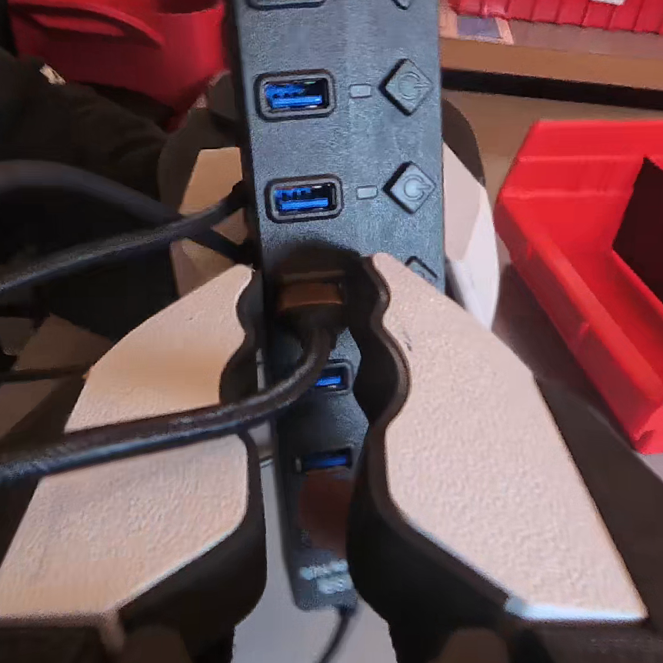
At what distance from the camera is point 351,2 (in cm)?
12.8

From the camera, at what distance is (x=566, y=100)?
779mm

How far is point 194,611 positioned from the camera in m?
0.070

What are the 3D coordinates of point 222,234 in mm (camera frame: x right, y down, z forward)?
(-30, -27, 169)

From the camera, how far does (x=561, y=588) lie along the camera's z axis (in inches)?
2.63

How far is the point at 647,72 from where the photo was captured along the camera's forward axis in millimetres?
700

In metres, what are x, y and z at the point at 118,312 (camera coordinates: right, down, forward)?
(-0.131, -0.013, 0.376)

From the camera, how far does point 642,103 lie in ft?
2.480

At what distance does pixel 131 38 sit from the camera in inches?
28.21

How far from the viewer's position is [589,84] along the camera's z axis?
763mm

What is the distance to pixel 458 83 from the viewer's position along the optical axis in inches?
30.95
